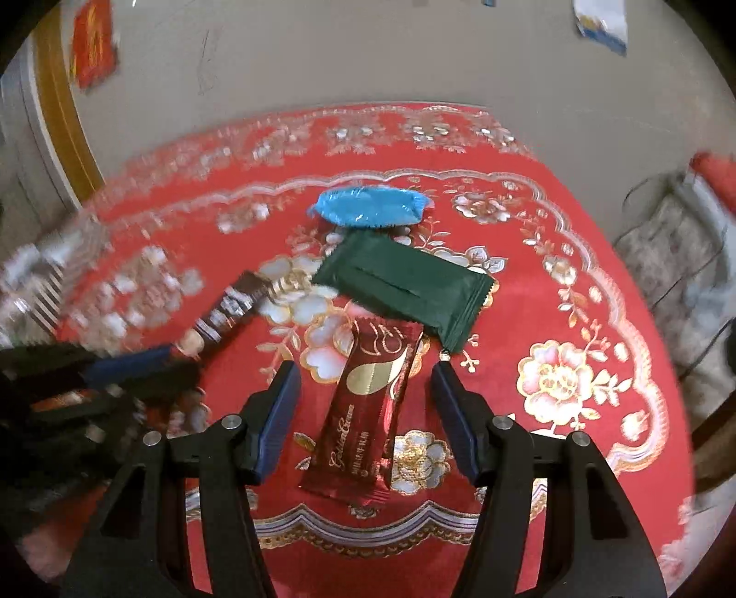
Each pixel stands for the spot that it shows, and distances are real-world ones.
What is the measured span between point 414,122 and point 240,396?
1.323ft

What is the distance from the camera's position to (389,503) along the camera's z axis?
0.09 m

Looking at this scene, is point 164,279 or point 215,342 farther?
point 164,279

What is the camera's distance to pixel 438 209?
0.677 ft

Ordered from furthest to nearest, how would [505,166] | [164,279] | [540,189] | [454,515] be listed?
[505,166], [540,189], [164,279], [454,515]

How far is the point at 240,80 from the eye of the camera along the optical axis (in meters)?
0.40

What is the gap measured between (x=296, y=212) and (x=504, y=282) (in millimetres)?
162

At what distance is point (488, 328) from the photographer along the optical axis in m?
0.14

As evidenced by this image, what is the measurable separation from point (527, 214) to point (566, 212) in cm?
5.3

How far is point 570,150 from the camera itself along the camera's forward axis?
48.9 cm

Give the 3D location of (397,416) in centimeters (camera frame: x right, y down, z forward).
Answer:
(1.4, 4.9, 11.3)

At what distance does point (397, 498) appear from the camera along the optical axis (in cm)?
9.4

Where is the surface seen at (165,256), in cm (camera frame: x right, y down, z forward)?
(-17.0, -3.8, 19.8)

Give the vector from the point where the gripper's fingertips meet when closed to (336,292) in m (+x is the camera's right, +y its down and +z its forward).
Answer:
(-0.016, -0.041, 0.032)

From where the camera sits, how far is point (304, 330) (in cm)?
14.7

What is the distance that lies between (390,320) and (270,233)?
0.388 ft

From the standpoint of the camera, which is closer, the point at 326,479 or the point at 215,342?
the point at 326,479

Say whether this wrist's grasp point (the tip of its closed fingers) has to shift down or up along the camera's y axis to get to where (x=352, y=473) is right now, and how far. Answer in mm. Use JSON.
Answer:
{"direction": "down", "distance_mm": 30}

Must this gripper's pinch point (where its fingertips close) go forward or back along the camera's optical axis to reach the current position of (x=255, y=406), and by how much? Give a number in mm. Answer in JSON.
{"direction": "back", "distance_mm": 44}

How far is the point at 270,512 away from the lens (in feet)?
0.30

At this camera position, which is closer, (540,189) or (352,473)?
(352,473)

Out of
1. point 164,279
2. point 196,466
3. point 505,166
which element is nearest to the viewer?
point 196,466

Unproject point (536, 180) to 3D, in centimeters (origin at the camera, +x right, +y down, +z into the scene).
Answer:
(18.1, -12.7, 23.8)

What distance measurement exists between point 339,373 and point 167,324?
12.2 cm

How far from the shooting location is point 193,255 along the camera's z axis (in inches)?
7.67

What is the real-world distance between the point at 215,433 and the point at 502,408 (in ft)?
0.38

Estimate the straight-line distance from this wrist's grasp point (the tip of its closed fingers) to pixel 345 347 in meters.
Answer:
0.02
